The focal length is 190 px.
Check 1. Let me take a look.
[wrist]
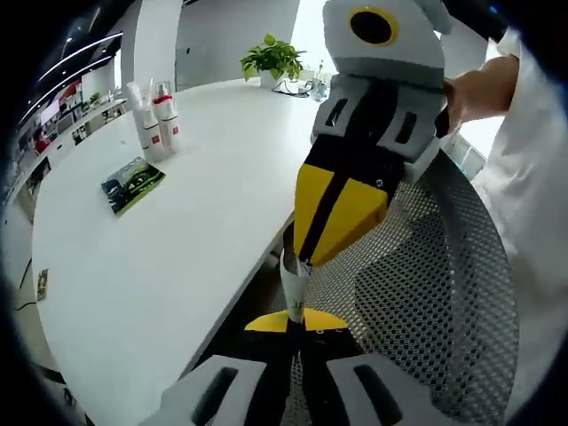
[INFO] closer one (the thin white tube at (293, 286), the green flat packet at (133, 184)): thin white tube
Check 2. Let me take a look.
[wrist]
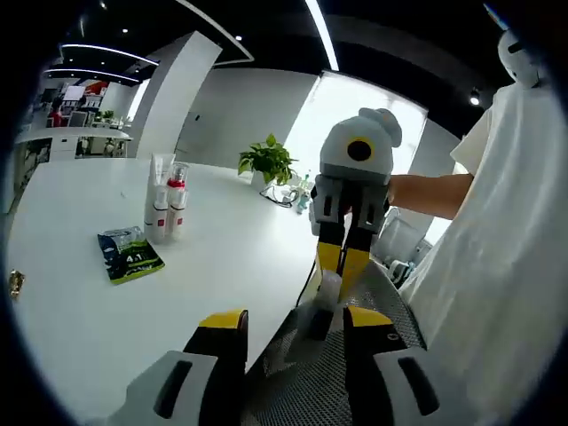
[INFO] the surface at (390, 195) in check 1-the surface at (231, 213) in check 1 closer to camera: surface at (390, 195) in check 1
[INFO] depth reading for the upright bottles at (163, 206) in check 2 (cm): 30.5
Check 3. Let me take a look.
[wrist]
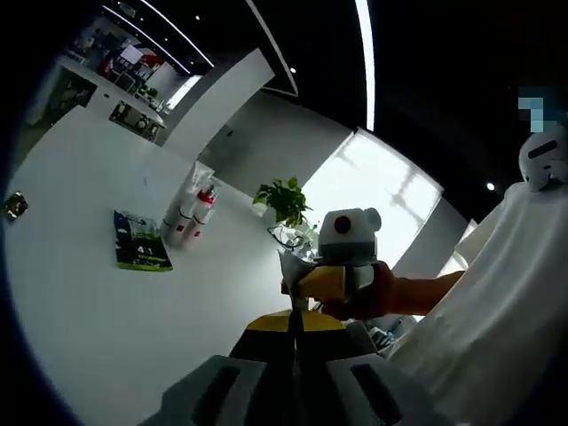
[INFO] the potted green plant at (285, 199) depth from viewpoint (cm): 120.9
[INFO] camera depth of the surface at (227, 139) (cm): 311.1
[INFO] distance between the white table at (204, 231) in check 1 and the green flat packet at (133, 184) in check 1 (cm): 19.5
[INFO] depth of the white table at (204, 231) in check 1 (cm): 21.7
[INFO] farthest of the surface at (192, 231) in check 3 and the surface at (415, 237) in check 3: surface at (415, 237) in check 3
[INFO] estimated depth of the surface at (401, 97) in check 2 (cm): 192.2
